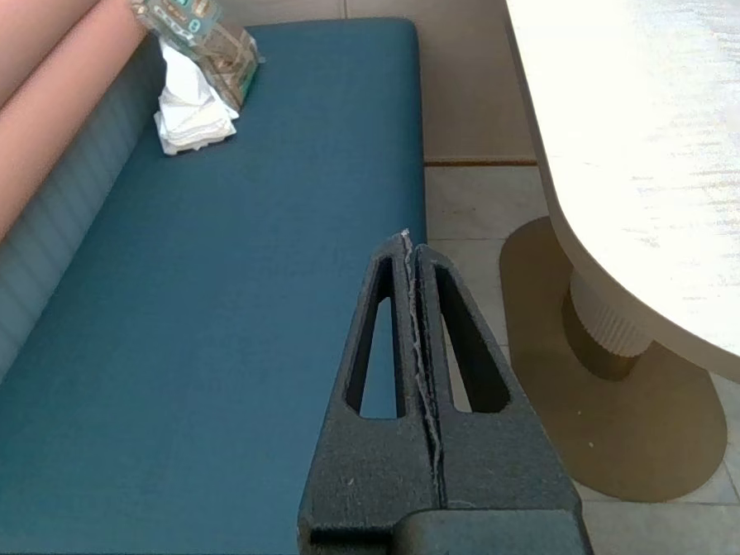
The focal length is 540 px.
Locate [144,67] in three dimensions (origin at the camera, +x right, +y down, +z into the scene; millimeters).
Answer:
(-448, -417, 1053)

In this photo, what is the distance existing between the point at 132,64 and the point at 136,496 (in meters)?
0.809

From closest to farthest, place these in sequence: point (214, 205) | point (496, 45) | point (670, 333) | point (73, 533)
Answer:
point (670, 333) → point (73, 533) → point (214, 205) → point (496, 45)

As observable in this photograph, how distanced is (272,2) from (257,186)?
2.431 ft

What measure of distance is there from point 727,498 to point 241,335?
3.211ft

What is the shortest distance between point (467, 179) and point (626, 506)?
1.070 metres

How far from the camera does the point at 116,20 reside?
2.819 feet

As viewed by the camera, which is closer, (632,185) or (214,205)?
(632,185)

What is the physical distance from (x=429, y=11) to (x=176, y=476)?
4.203 feet

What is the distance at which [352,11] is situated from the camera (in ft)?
4.617

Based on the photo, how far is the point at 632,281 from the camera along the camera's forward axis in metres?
0.330

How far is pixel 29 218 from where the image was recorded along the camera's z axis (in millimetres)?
756

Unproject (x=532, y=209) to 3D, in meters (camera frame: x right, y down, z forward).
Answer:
(0.494, -0.208, 1.651)

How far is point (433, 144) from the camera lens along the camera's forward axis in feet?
5.678

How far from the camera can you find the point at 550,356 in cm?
125.5

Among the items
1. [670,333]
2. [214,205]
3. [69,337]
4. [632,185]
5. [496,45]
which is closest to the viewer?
[670,333]

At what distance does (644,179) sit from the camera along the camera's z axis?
39.4 centimetres

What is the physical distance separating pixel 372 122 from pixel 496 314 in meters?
0.619

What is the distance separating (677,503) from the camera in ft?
3.404

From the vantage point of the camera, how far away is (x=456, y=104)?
161.9 centimetres

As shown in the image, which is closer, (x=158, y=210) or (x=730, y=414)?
(x=158, y=210)

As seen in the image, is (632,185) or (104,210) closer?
(632,185)

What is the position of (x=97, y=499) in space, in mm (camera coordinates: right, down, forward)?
(-291, 236, 566)
